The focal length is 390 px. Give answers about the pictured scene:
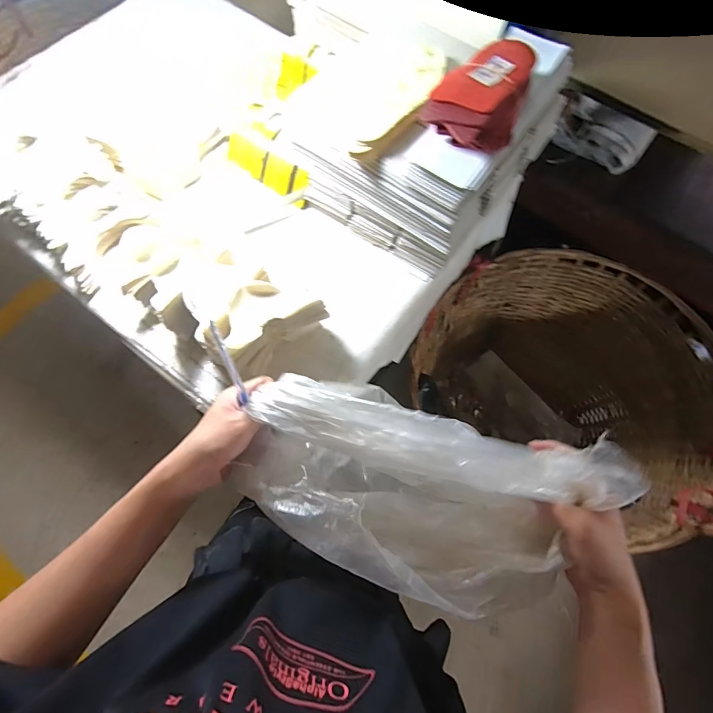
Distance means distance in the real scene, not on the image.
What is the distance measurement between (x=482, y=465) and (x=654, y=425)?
115.5 centimetres

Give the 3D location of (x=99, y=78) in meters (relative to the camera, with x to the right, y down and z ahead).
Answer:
(-0.552, -0.598, 0.829)

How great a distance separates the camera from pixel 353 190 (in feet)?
2.129

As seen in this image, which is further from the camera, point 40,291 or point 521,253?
point 40,291

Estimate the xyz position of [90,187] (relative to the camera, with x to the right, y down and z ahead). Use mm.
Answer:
(-463, -295, 673)

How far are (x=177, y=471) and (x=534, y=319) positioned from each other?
4.194ft

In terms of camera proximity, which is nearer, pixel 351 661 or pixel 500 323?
pixel 351 661

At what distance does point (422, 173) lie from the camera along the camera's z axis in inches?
20.85

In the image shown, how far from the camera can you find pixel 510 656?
1.231 metres

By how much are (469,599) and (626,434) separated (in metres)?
1.204

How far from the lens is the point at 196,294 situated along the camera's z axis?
0.573m

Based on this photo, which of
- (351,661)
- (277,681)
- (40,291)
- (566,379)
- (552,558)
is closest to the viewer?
(277,681)

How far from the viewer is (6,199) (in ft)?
2.219

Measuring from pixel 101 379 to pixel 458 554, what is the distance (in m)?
1.597

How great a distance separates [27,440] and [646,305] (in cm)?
214.7

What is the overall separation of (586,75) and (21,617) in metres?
1.146

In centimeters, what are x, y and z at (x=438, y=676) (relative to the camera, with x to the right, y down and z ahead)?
(8.3, 32.4, 39.0)

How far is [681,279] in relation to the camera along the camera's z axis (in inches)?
36.20

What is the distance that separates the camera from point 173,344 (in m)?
0.649

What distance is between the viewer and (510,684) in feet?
3.963

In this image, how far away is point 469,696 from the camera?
1.203 meters

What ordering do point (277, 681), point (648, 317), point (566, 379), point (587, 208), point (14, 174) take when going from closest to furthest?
point (277, 681) → point (14, 174) → point (587, 208) → point (648, 317) → point (566, 379)
